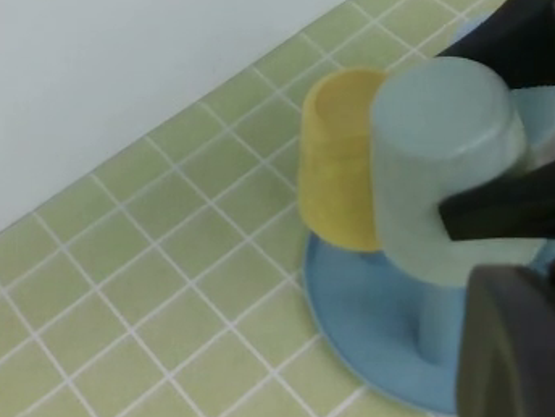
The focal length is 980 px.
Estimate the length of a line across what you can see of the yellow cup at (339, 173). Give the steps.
True size ~ 9.7 cm
Endpoints: (336, 247), (344, 71)
Size in the image = sqrt((344 - 336)**2 + (247 - 71)**2) = 176 px
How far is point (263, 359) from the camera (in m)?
0.550
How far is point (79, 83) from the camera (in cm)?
59.4
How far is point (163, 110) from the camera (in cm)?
66.0
